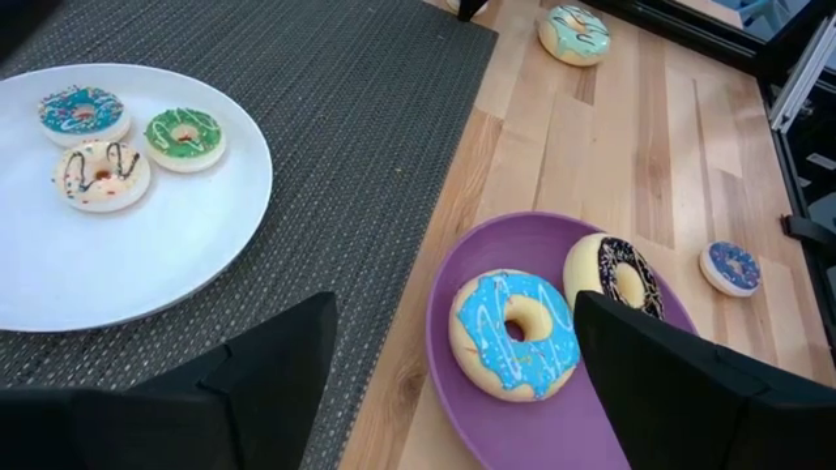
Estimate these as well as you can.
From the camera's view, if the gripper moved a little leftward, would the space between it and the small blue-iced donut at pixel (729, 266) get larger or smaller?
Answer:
Larger
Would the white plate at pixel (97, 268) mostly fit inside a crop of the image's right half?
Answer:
No
